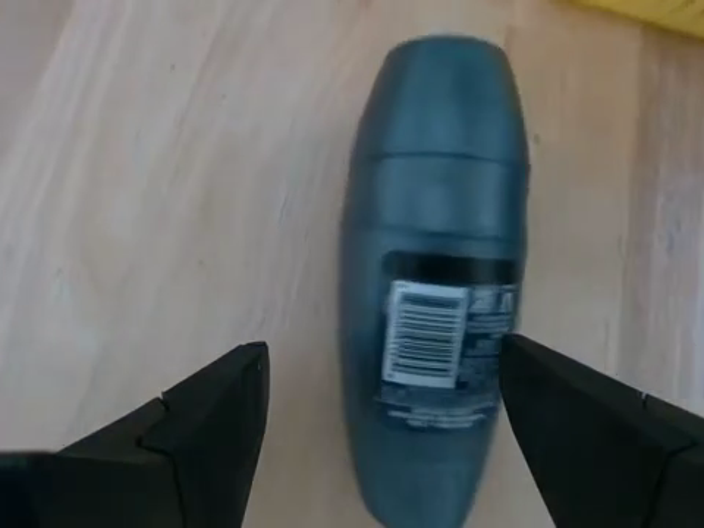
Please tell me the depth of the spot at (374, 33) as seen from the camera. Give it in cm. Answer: around 16.0 cm
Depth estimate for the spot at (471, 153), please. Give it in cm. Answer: around 10.4 cm
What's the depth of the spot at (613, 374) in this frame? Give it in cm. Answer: around 13.7 cm
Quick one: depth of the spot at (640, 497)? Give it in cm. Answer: around 6.3 cm
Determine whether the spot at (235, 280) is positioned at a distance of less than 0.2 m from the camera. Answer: yep
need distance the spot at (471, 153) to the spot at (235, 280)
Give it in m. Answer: around 0.071 m
